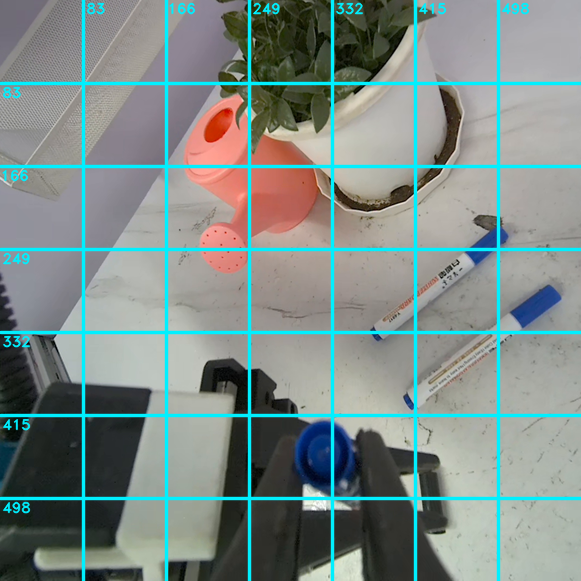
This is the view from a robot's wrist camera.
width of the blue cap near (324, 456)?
0.013m.
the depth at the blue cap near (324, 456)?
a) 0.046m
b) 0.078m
b
